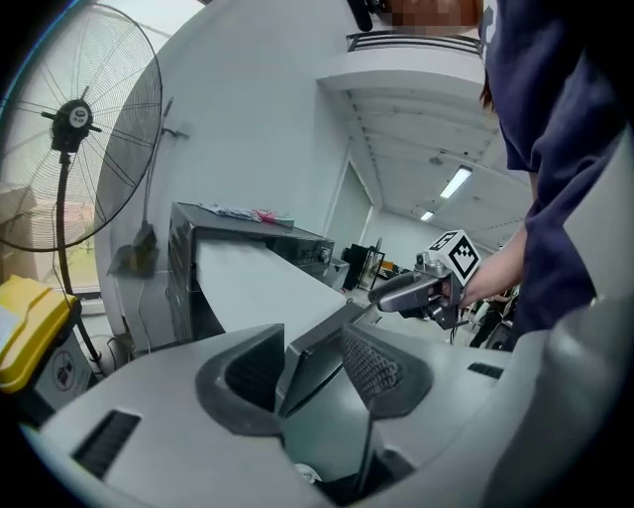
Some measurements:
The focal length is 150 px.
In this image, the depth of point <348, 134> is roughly 1989 millimeters.
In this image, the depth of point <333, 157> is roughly 1884 millimeters.
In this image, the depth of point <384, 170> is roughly 3123 millimeters.
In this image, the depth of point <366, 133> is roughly 2125 millimeters.
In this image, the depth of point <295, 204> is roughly 1597 millimeters.
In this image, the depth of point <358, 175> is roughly 3079 millimeters.
